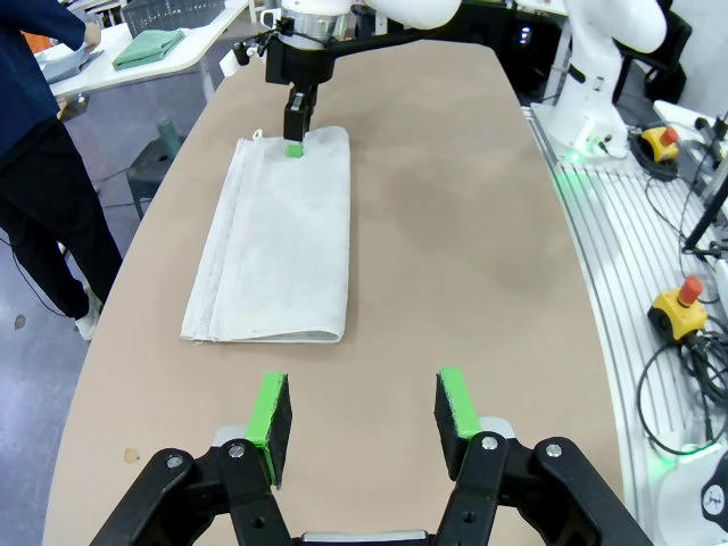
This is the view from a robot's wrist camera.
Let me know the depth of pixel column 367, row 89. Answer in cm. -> 71.8 cm
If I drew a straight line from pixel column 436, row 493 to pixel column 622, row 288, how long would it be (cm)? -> 51.4 cm
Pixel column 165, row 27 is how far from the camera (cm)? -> 100.6 cm
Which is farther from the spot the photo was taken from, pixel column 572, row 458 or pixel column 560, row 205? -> pixel column 560, row 205
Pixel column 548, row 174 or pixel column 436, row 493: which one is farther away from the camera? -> pixel column 548, row 174
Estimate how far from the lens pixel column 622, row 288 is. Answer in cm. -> 62.1 cm
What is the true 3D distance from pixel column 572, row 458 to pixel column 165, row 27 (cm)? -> 140.1 cm
